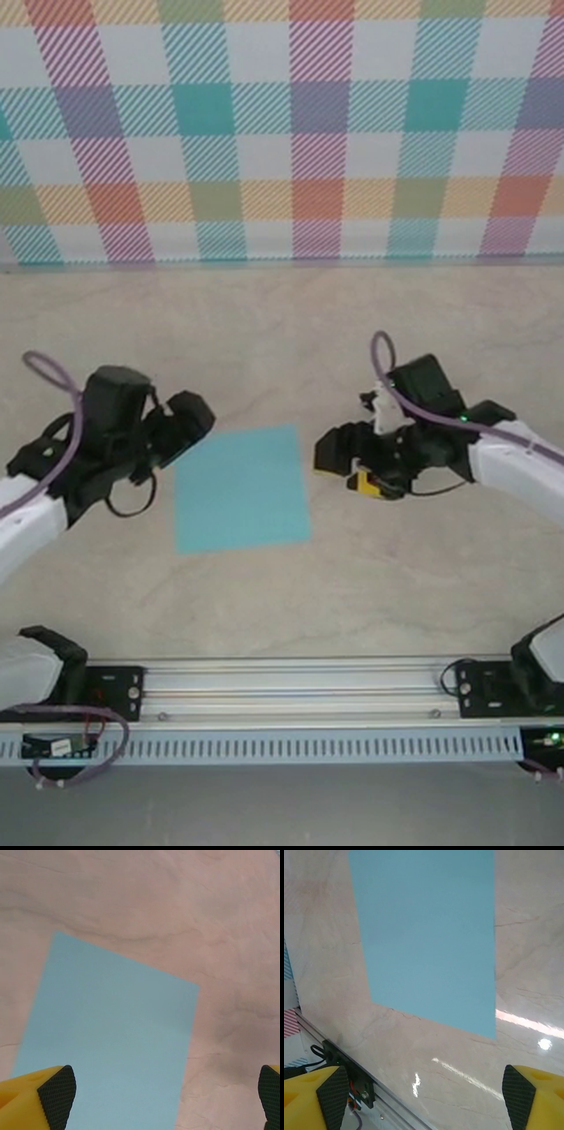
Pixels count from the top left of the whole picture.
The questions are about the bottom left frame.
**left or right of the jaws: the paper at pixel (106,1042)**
Left.

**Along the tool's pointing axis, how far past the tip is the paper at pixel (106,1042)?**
12.7cm.

